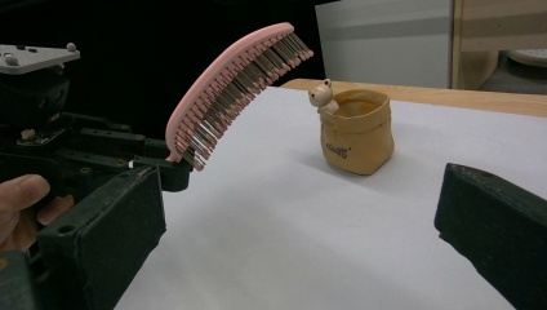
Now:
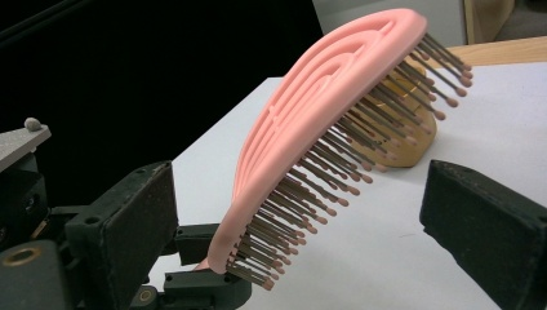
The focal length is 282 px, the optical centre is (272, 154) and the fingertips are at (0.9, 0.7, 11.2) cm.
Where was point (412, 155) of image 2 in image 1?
[369, 164]
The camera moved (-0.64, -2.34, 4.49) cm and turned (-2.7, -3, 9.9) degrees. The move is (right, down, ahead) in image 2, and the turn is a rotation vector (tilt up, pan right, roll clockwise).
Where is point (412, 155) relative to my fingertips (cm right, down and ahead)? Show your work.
In image 1: (369, 164)
Lens distortion: small
Corrected for the turn = (369, 164) rotated by (2.7, 3, -9.9) degrees = (385, 132)
Shift in x = 385 - 412 = -27 px
Pixels from centre = 385 - 272 = 113 px
Depth = (focal length × move right - pixels from centre × move ahead) / shift = (282 × (-0.64) - 113 × 4.49) / (-27) = (-180.48 - 507.37) / (-27) = -687.85 / (-27) = 25.5 cm
Right of the camera = (x - centre x) × depth / focal length = (412 - 272) × 25.5 / 282 = 12.7 cm
Down from the camera = (y - centre y) × depth / focal length = (155 - 154) × 25.5 / 282 = 0.1 cm
Offset = (right, down, depth) - fingertips = (12.7, 0.1, 25.5) - (0.9, 0.7, 11.2) = (11.8, -0.6, 14.3) cm
Between the fingers? no
